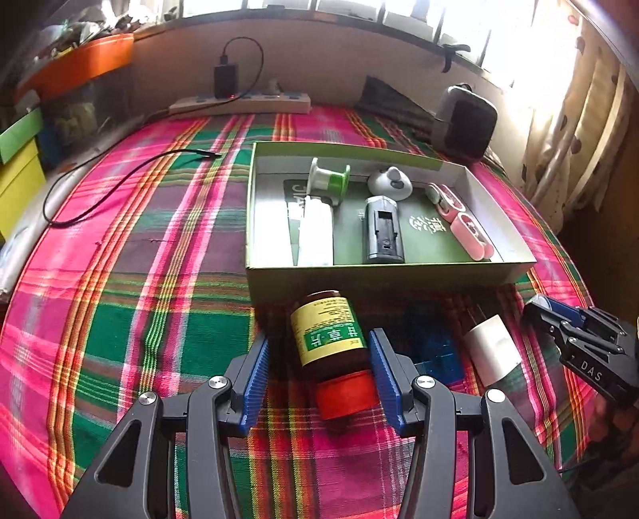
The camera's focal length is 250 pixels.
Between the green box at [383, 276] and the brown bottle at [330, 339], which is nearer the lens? The brown bottle
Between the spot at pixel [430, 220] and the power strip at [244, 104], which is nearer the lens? The spot at pixel [430, 220]
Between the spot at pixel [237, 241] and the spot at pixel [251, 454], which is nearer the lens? The spot at pixel [251, 454]
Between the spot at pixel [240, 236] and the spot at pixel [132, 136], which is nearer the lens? The spot at pixel [240, 236]
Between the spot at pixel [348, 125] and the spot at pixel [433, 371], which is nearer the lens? The spot at pixel [433, 371]
